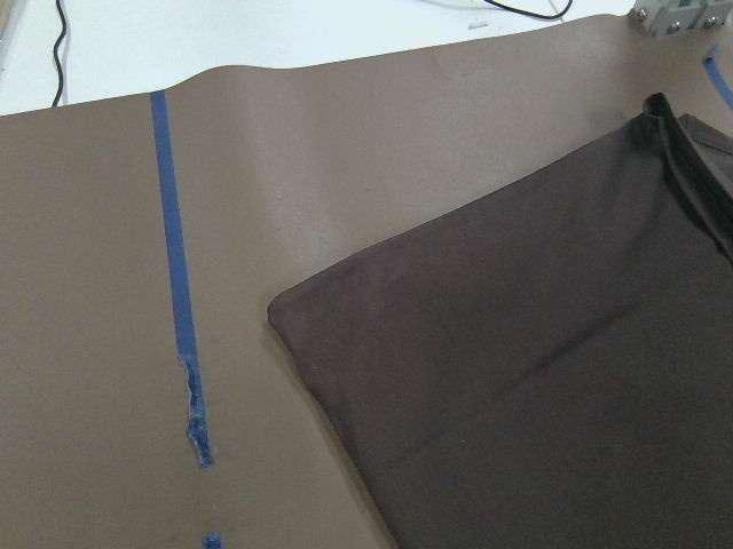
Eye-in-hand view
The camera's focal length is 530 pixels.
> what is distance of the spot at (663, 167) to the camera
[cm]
Roughly 35.4 centimeters from the viewpoint.
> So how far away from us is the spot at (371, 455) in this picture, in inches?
Depth: 10.4 inches.
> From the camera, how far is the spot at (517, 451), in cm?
Its depth is about 26.8 centimeters.
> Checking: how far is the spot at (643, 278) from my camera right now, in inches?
12.4 inches or so.
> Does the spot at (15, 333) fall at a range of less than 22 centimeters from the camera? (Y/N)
N.
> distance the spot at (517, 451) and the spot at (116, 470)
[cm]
roughly 19.8 centimeters
